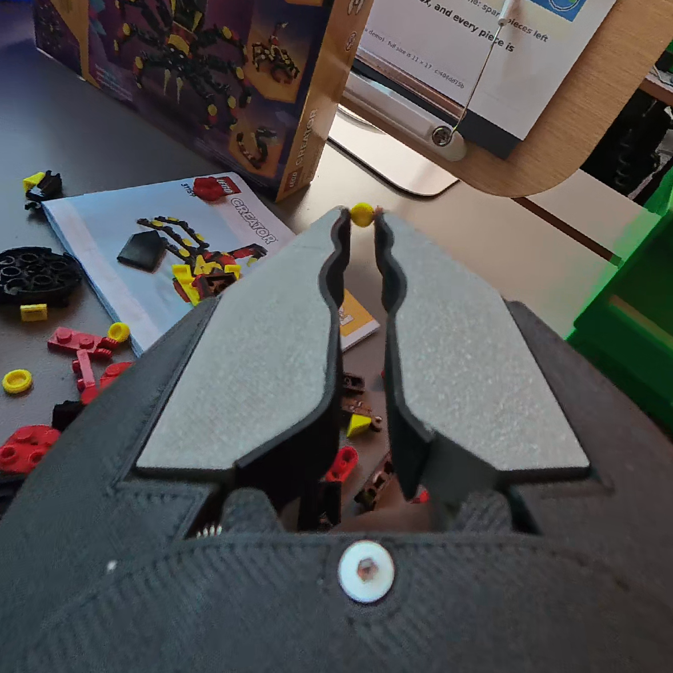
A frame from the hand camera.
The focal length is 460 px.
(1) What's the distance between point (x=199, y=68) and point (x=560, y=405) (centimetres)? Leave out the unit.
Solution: 25.4
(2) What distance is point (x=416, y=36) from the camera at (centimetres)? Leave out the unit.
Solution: 25.0
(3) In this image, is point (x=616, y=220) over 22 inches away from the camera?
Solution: No
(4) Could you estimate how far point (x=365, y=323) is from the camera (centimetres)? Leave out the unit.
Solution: 23.7
